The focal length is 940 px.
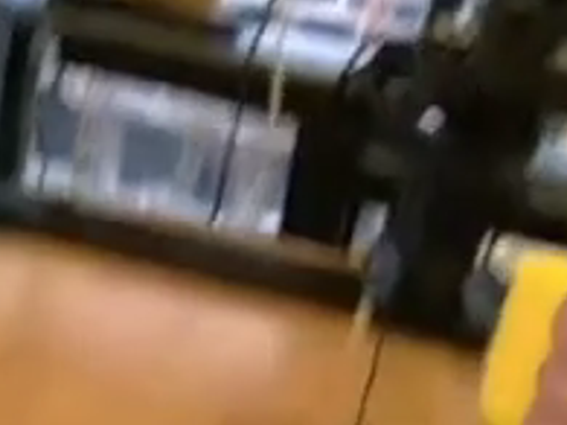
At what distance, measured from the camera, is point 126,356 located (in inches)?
22.78

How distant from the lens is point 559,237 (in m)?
1.092

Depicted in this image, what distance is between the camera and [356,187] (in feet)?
3.668

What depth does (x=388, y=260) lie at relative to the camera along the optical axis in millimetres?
765

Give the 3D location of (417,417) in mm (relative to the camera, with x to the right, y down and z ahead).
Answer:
(84, 128, 574)

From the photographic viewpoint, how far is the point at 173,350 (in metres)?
0.604

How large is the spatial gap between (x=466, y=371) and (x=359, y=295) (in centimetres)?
13.1

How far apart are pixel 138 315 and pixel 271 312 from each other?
4.39 inches

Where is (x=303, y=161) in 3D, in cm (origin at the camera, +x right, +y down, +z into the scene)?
(2.6, -5.7, 112.5)

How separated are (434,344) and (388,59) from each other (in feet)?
0.837

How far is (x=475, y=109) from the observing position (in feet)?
2.291

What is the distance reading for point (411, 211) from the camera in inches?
29.07

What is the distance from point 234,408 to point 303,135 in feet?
2.013

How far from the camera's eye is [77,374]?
542 mm

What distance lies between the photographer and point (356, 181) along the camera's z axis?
1116 millimetres

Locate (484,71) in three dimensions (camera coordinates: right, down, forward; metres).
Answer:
(0.123, -0.085, 0.583)
